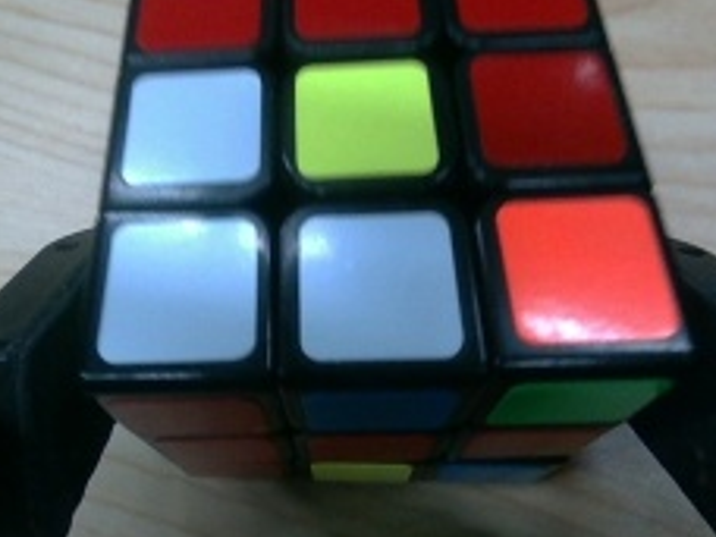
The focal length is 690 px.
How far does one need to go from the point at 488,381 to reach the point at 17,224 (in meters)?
0.106

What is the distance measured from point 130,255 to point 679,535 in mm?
93

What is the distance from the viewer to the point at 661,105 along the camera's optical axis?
0.144 m

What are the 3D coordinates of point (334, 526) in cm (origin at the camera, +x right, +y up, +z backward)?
(-0.4, -4.0, -10.7)

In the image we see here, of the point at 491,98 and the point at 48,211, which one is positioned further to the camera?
the point at 48,211

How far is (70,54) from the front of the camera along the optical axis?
14.8 cm

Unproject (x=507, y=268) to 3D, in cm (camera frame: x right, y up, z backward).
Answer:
(1.3, 0.0, -6.3)

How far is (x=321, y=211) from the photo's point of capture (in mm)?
65

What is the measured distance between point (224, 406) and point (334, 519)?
0.169 ft

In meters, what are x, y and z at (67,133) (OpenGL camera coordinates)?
(-0.062, 0.029, -0.139)

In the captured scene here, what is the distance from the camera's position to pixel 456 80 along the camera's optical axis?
7.1cm

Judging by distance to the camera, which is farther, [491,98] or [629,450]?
[629,450]

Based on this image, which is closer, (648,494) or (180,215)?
(180,215)

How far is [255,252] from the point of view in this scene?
0.064m

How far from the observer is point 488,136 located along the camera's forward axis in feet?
0.222

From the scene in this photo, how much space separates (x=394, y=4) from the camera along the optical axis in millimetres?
74

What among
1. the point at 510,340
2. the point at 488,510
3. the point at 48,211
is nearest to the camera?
the point at 510,340

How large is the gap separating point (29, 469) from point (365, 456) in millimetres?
38

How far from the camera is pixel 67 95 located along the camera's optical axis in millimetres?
143

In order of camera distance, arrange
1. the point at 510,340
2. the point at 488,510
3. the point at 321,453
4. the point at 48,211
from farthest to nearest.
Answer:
the point at 48,211
the point at 488,510
the point at 321,453
the point at 510,340

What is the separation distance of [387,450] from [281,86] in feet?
0.142

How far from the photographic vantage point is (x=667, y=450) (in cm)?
8.4

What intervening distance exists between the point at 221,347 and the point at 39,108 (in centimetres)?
10.9
